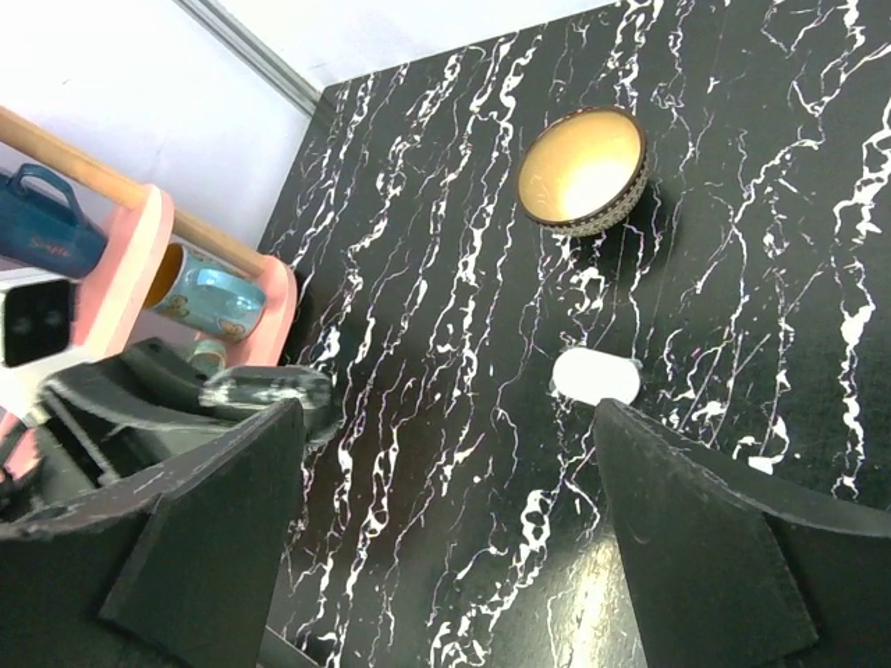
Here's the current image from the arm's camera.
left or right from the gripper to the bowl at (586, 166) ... Right.
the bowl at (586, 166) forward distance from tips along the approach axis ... 13.3 inches.
